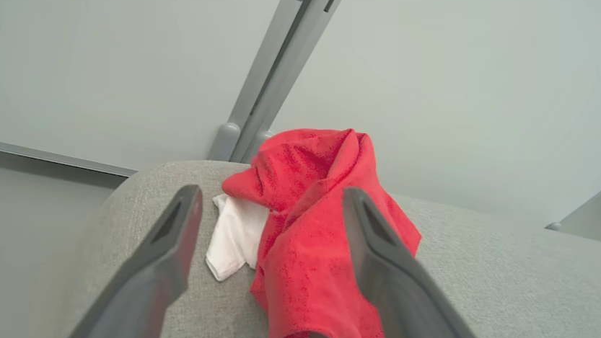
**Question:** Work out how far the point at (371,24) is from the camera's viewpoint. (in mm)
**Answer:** around 566 mm

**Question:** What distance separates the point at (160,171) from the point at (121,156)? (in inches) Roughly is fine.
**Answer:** around 14 in

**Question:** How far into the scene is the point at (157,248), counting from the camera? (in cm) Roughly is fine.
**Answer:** around 8 cm

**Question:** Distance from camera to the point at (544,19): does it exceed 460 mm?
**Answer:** yep

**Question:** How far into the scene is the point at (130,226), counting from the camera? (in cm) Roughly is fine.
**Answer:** around 27 cm

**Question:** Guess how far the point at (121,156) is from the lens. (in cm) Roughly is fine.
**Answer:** around 61 cm

